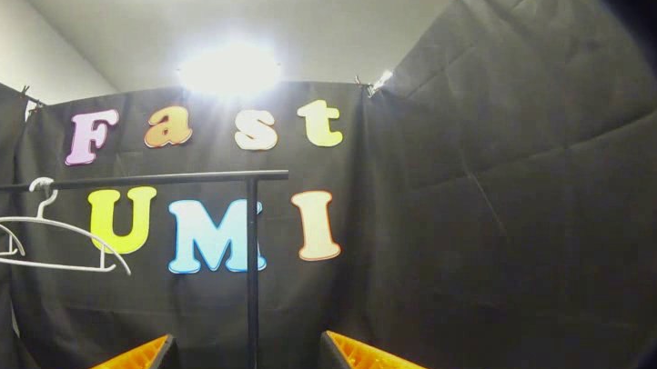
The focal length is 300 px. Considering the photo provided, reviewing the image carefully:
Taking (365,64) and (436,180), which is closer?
(436,180)

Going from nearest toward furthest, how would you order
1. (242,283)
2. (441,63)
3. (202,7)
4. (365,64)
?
1. (441,63)
2. (242,283)
3. (202,7)
4. (365,64)

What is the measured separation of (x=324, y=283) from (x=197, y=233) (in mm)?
524

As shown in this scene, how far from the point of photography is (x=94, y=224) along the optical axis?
89.9 centimetres

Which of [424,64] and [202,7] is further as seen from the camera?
[202,7]

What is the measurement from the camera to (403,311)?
2.921 feet

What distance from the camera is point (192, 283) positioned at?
0.894 m

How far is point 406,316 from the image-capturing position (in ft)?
2.833

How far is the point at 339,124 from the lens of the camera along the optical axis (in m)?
1.340

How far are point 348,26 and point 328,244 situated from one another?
2.427 meters

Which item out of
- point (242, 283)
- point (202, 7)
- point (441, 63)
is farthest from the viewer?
point (202, 7)

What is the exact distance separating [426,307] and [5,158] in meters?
2.047

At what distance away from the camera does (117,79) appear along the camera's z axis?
8.308 feet

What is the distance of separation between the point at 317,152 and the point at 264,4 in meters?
1.817

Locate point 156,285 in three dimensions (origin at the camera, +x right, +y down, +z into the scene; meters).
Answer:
(-0.589, 0.410, 0.840)

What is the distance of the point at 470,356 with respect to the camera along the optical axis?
0.531m

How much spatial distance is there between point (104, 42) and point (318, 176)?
2.615 metres

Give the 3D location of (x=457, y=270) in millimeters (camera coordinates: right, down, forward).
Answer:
(353, 238, 687)

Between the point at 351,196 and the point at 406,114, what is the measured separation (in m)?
0.433

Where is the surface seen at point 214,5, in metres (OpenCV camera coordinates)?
(-0.805, -1.750, 1.895)

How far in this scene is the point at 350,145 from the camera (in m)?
1.298

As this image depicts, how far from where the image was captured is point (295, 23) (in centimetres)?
232.9

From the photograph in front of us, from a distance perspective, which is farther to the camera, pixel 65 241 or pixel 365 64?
pixel 365 64
